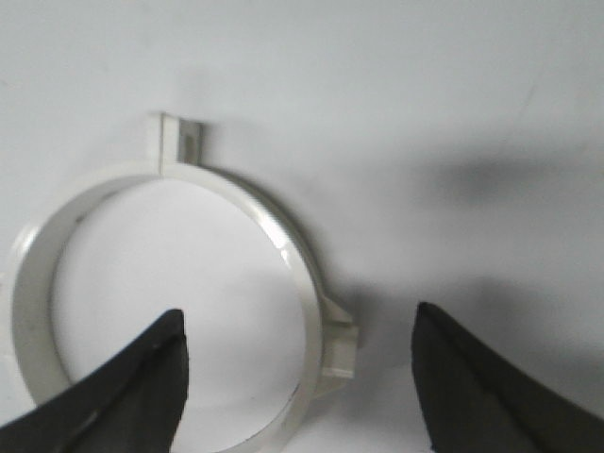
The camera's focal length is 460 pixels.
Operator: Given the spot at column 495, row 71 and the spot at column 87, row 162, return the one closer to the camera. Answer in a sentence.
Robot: That would be the spot at column 495, row 71.
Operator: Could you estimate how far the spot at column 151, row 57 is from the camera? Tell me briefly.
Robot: 18 cm or so.
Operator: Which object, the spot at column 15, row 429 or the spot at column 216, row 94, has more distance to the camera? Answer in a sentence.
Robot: The spot at column 216, row 94 sits farther back.
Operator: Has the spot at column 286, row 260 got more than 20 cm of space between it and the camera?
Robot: No
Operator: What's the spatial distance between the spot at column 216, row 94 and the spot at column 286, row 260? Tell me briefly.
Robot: Looks like 7 cm.
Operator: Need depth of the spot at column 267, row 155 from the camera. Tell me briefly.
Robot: Around 17 cm.
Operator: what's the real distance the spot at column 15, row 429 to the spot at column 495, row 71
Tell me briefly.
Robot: About 16 cm apart.
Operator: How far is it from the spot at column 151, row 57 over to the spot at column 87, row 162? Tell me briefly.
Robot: Best guess: 5 cm.
